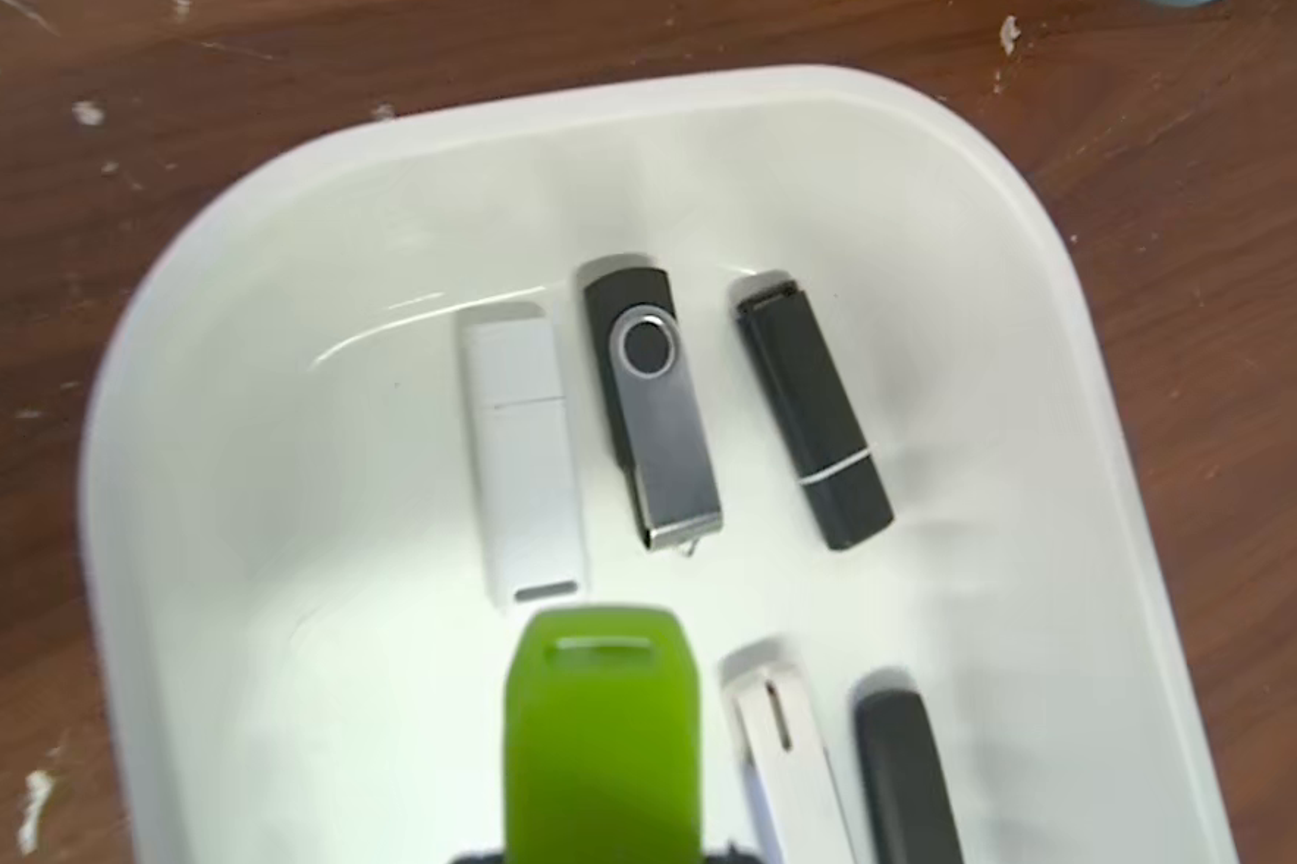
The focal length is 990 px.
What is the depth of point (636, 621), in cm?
9.1
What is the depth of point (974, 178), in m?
0.176
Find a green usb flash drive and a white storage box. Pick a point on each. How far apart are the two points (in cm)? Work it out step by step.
Green usb flash drive: pixel (603, 779), depth ≈ 8.4 cm
White storage box: pixel (192, 305), depth ≈ 13.6 cm
Difference across the image ≈ 6.8 cm
Depth difference = 13.6 − 8.4 = 5.2 cm
Distance = √(difference across the image² + depth difference²) = √(6.8² + 5.2²) = 8.6 cm
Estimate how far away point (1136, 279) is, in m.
0.269
